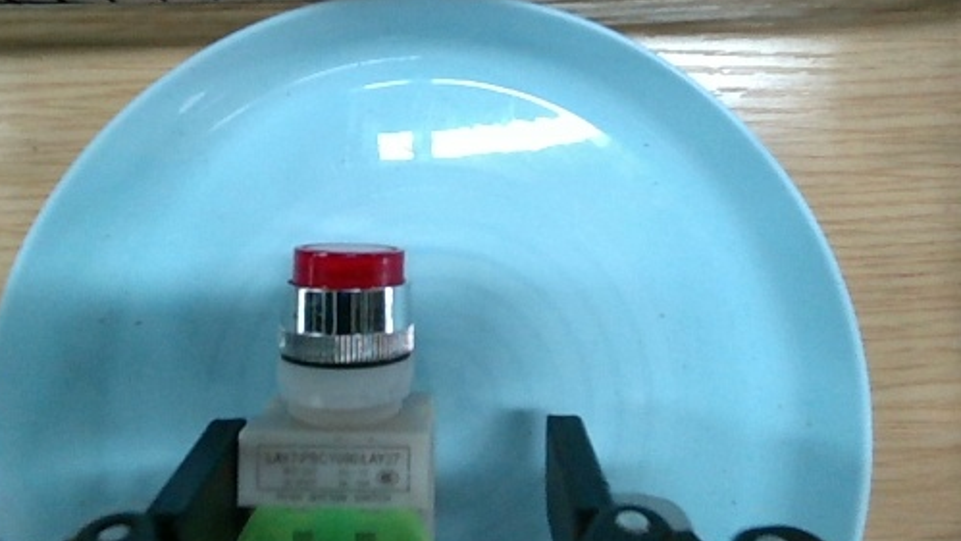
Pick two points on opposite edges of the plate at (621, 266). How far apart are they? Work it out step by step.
True size ≈ 18.5 cm
Opposite edges: (24, 247), (864, 363)
Apparent size = √((864 - 24)² + (363 - 247)²) = 848 px
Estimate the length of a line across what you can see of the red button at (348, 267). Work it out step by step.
True size ≈ 2.2 cm
Opposite edges: (295, 267), (403, 267)
Apparent size = 403 - 295 = 108 px
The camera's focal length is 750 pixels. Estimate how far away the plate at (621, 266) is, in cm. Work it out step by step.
Distance = focal length × true size / apparent size = 750 × 18.5 / 848 = 16.4 cm
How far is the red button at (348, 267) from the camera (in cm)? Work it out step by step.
Distance = focal length × true size / apparent size = 750 × 2.2 / 108 = 15.3 cm
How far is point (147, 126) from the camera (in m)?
0.162
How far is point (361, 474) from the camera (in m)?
0.143
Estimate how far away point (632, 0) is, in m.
0.191
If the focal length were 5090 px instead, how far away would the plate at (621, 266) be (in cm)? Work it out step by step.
Distance = focal length × true size / apparent size = 5090 × 18.5 / 848 = 111.0 cm
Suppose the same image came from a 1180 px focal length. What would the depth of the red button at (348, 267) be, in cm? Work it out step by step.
Distance = focal length × true size / apparent size = 1180 × 2.2 / 108 = 24.0 cm
